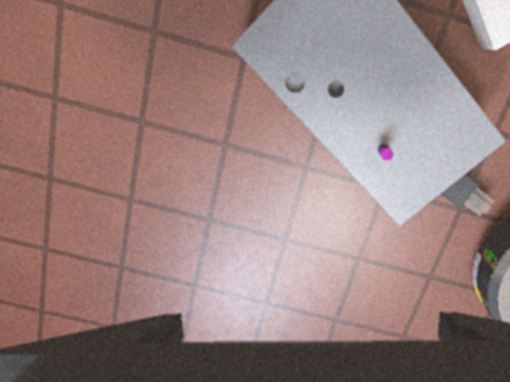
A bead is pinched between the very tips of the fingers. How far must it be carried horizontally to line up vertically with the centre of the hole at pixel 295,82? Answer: 0.059 metres
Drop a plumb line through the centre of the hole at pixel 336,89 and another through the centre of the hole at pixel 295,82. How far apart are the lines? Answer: 0.019 metres
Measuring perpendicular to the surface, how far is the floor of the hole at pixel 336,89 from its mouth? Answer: 0.007 metres
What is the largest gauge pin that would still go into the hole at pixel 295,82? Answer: 0.009 metres
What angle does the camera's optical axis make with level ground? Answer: 71 degrees
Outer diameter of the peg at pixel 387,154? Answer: 0.006 metres
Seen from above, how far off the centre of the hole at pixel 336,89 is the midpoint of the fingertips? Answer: 0.057 metres
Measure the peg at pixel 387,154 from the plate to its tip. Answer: 0.011 metres
